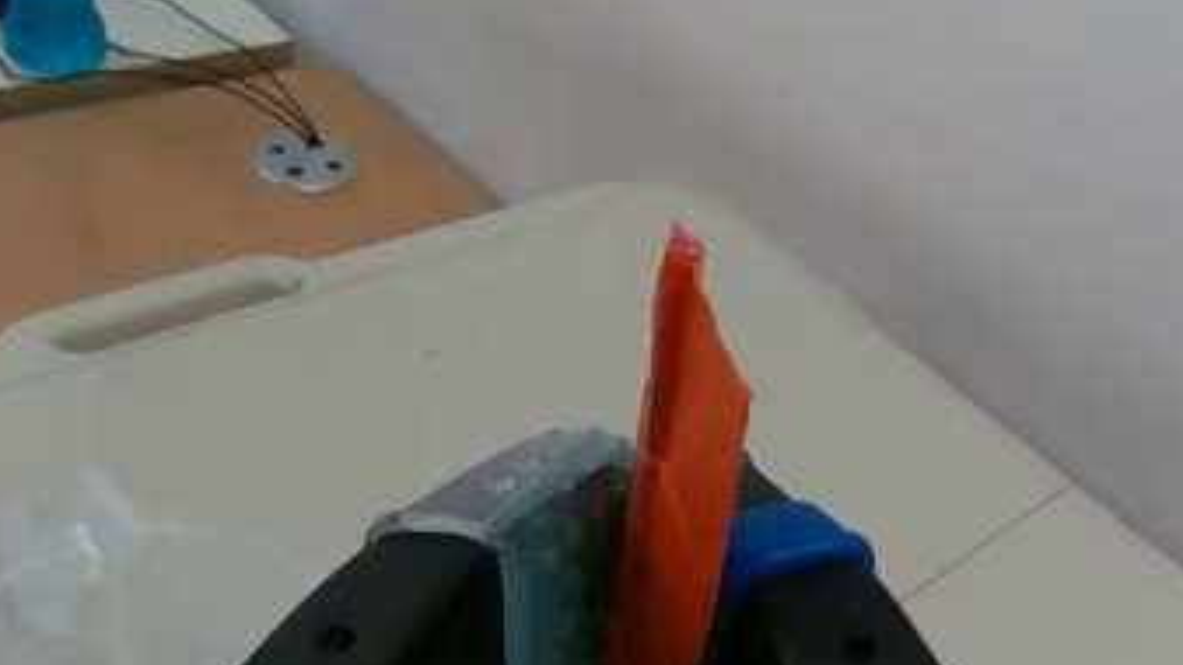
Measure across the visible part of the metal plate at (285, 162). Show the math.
Actual size ≈ 7.6 cm
Edges: (252, 153), (355, 174)
Size in pixels = √((355 − 252)² + (174 − 153)²) = 105 px
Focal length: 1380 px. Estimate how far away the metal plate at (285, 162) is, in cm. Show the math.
Distance from the camera = focal length × actual size / size in pixels = 1380 × 7.6 / 105 = 99.9 cm
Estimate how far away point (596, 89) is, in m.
0.942
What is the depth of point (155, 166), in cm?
97.1
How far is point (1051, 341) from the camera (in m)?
0.769
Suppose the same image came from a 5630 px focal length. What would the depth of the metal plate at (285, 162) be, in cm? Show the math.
Distance from the camera = focal length × actual size / size in pixels = 5630 × 7.6 / 105 = 407.5 cm
